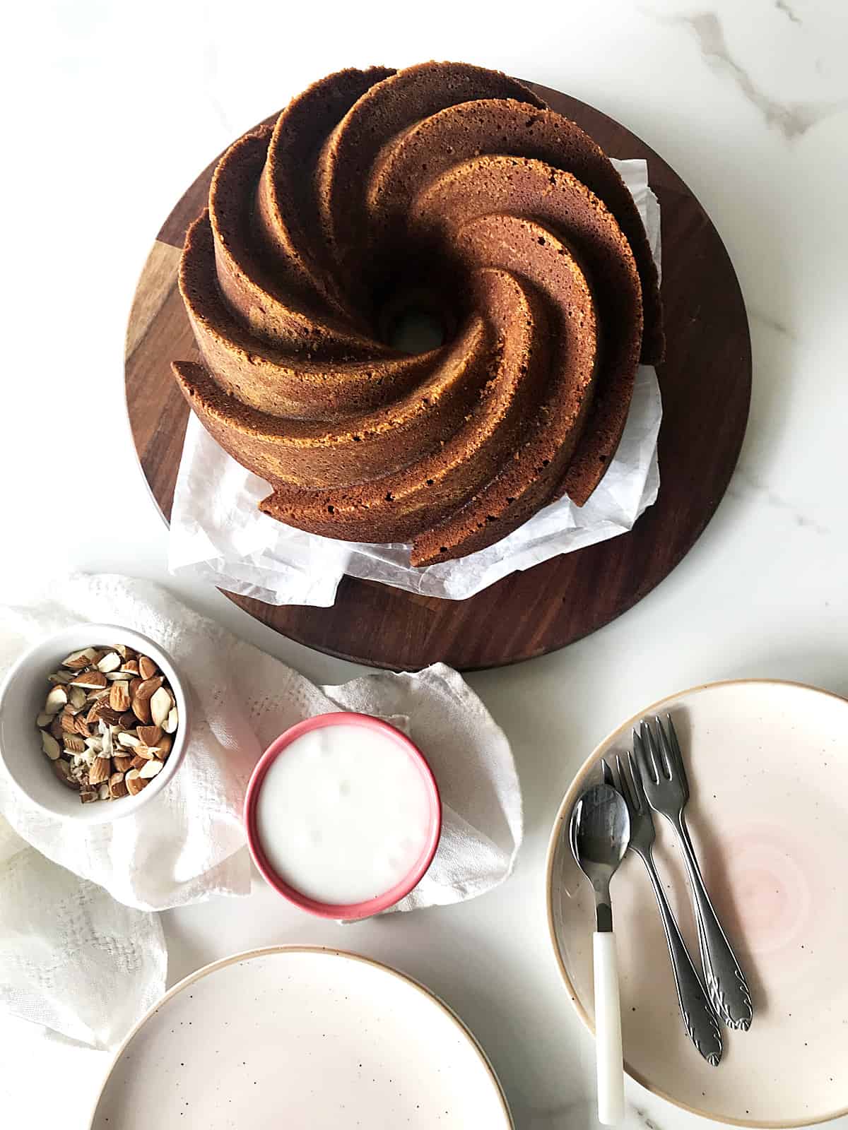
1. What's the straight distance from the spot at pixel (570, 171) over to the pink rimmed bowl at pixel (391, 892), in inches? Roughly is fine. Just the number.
13
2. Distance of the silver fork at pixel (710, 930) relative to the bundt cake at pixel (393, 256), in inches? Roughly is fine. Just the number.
14
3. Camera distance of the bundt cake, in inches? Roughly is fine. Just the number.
24
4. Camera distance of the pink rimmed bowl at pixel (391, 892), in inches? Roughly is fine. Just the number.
24
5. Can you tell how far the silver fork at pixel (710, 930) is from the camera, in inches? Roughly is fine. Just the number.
25
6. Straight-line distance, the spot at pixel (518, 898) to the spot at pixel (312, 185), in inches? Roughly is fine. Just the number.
14
